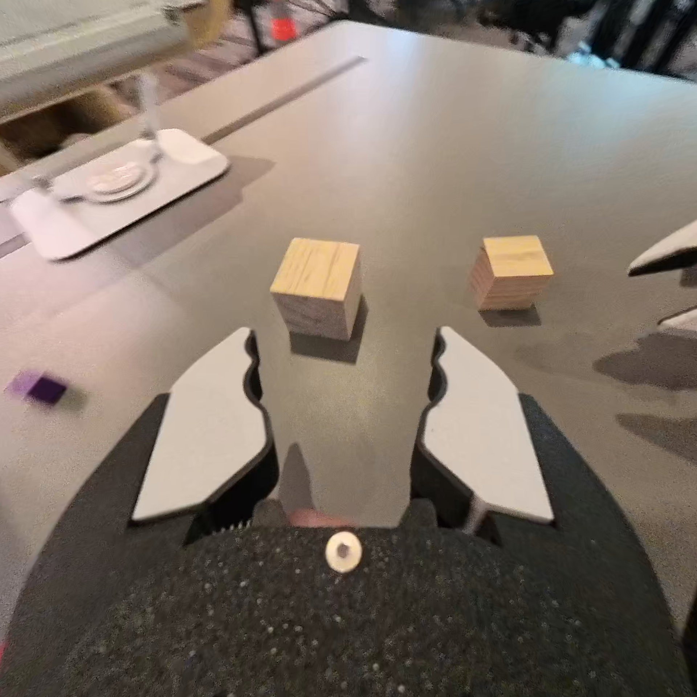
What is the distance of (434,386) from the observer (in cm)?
10.2

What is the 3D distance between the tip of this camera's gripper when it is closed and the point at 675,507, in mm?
203

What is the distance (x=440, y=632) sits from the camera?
0.134ft

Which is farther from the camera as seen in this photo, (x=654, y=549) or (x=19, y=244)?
(x=19, y=244)

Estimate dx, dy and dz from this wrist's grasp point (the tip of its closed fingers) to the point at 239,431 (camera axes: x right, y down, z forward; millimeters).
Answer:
(-27, 31, -68)

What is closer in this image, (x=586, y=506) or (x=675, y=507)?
(x=586, y=506)

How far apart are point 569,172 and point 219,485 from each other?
417 millimetres

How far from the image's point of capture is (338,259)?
20.1 centimetres

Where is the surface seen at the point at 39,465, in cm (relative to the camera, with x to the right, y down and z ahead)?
(-20.8, 7.8, 19.7)

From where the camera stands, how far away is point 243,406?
0.271 ft

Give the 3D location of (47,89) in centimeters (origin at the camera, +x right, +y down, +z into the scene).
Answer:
(-22.1, -19.0, 21.4)

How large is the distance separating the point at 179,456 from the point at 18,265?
0.394m

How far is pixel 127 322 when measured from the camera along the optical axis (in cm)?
25.2

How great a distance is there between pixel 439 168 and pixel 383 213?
0.097m

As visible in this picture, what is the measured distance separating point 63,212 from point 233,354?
1.314ft

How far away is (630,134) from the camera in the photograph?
0.332 m

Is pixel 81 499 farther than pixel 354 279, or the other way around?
pixel 354 279

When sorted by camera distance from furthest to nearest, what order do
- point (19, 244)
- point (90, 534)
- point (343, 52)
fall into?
point (343, 52), point (19, 244), point (90, 534)

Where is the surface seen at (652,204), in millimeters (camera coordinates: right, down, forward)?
(285, -135, 275)

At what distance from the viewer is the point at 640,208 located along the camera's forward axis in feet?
0.898

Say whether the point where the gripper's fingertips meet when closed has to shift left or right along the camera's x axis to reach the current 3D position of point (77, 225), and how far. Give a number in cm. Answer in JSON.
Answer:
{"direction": "left", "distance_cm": 29.5}

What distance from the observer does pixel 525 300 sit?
0.219m

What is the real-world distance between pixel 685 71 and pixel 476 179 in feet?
9.906

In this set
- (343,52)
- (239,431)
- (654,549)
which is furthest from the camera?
(343,52)

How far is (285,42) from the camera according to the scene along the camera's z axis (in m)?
1.356

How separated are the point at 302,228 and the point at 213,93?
38.4cm

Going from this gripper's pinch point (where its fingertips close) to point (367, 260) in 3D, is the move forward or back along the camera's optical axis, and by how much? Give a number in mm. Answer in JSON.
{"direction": "forward", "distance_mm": 125}
